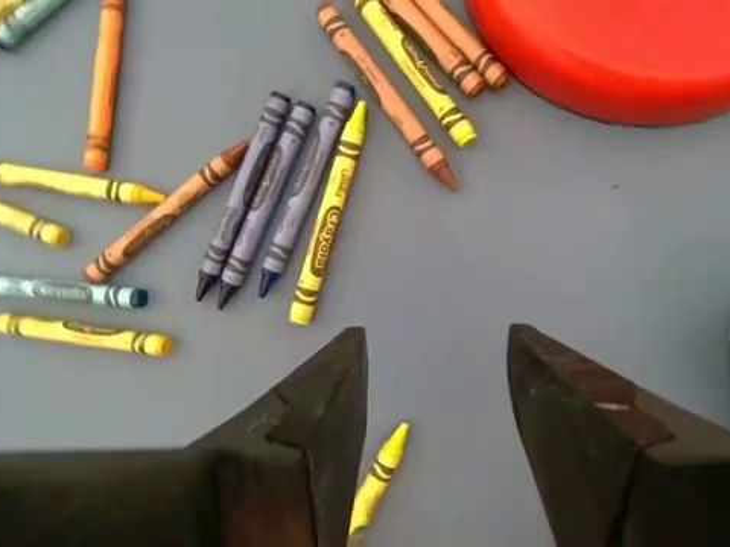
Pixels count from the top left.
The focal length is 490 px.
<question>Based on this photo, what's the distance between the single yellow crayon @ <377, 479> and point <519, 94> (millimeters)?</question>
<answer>161 millimeters</answer>
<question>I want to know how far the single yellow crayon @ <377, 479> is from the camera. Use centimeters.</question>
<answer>19.5 centimeters</answer>
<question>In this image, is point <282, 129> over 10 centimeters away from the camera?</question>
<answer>yes</answer>
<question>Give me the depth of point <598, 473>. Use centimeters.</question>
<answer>6.8 centimeters</answer>
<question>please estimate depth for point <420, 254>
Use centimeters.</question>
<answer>19.7 centimeters</answer>
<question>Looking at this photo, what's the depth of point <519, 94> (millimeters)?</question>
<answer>191 millimeters</answer>
